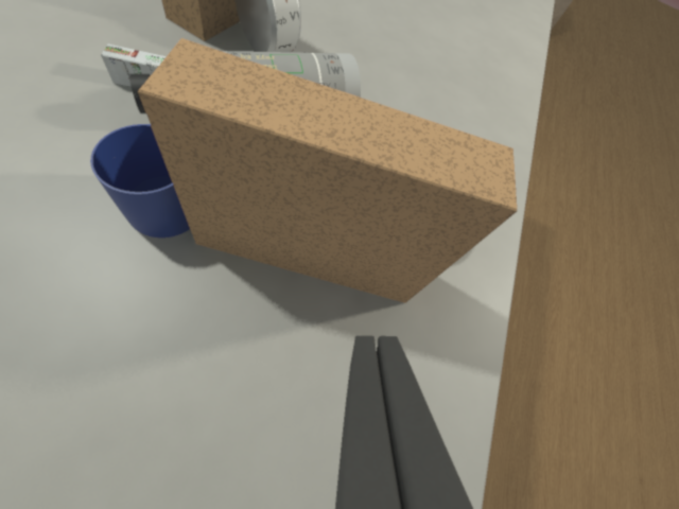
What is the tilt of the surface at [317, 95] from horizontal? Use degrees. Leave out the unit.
0
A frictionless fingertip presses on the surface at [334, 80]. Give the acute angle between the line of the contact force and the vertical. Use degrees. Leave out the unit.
35
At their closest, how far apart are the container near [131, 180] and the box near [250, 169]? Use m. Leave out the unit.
0.006
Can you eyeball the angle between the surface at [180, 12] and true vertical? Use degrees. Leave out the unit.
0
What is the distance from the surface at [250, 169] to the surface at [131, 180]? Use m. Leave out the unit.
0.149
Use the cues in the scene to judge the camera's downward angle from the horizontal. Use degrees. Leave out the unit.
61
